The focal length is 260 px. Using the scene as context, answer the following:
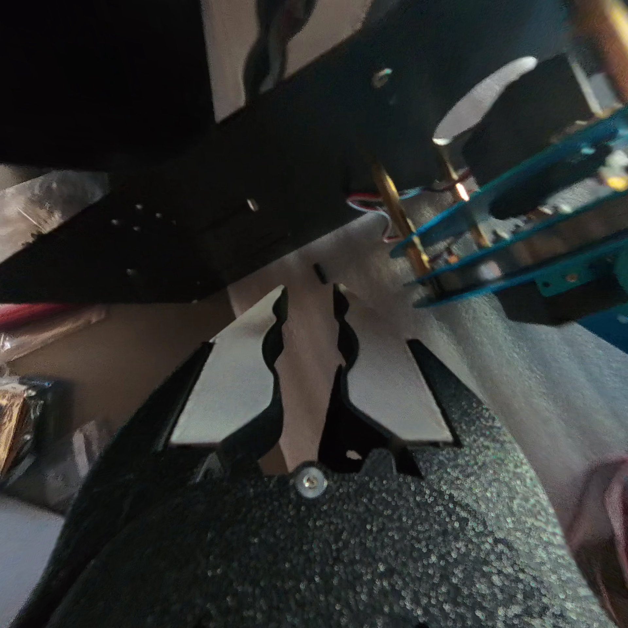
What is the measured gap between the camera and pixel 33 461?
208 millimetres

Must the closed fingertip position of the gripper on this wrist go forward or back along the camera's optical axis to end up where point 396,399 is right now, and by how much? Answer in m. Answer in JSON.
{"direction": "back", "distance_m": 0.080}

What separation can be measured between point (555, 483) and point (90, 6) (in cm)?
36.8

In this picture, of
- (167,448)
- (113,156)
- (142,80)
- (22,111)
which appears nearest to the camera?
(167,448)

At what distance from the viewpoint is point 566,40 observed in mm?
94

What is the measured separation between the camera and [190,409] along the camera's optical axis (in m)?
0.070

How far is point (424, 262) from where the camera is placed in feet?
0.394

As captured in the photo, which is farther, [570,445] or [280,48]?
[570,445]

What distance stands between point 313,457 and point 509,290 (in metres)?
0.147

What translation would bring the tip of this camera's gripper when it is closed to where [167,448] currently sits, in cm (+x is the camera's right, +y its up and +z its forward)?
(-3.3, -4.6, -9.1)

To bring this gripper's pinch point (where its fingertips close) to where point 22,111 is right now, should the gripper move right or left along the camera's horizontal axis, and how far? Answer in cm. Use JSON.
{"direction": "left", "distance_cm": 17.7}

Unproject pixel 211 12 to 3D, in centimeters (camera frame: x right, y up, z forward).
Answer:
(-3.6, 10.6, 9.3)

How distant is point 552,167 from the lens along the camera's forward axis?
8.5 cm

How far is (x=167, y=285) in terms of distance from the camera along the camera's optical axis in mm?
148

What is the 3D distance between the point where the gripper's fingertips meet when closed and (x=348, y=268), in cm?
5.0

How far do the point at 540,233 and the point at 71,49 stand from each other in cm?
26.1

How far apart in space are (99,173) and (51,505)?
0.287m

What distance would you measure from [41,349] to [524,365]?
1.218ft

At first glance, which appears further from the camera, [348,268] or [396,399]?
[348,268]

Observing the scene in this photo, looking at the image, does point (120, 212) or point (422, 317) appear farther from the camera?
point (422, 317)

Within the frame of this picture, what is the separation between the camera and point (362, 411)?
0.227ft

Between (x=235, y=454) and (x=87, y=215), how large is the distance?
80 millimetres

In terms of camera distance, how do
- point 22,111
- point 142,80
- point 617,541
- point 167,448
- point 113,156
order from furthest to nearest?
1. point 113,156
2. point 142,80
3. point 22,111
4. point 617,541
5. point 167,448

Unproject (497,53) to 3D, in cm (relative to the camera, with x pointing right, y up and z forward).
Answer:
(6.1, 8.6, 8.7)

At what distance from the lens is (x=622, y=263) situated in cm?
8.6

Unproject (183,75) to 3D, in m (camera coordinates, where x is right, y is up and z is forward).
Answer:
(-0.105, 0.191, 0.211)

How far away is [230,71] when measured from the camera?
0.094 meters
